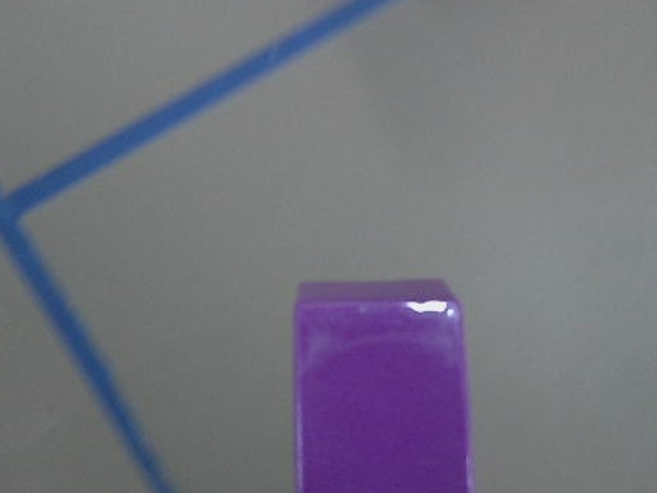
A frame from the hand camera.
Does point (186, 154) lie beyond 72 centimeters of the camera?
No
